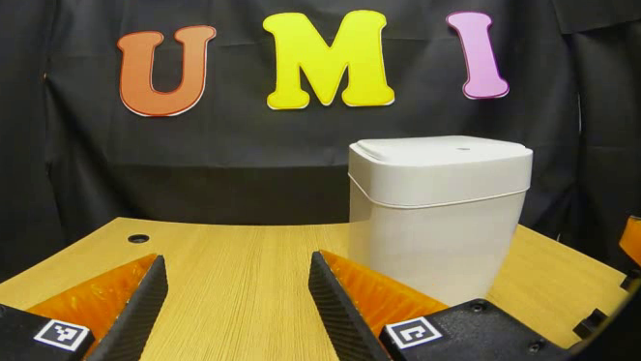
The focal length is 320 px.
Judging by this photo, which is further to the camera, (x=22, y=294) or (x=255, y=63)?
(x=255, y=63)

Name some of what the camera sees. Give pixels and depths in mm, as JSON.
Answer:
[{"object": "light wooden tabletop", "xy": [227, 336], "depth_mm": 345}, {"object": "white plastic desktop garbage bin", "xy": [439, 215], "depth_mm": 276}]

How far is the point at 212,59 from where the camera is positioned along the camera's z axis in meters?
0.68

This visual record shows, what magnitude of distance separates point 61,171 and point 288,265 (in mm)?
675

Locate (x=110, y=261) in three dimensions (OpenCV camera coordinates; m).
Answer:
(-0.372, 0.193, 0.464)

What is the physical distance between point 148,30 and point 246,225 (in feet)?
2.10

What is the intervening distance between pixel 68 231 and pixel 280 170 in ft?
2.18

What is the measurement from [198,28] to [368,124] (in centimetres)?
51.6

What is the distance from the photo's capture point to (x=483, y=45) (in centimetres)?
73.0

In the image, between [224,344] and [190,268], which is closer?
[224,344]

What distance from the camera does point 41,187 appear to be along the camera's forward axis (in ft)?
1.91

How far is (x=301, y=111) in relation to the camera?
28.12 inches

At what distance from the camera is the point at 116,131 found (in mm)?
658

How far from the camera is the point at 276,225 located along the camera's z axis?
74.6 centimetres

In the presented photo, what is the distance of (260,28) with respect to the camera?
2.223ft

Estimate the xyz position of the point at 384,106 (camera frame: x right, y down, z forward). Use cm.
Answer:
(16.5, -20.0, 74.4)

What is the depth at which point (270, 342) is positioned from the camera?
1.128ft
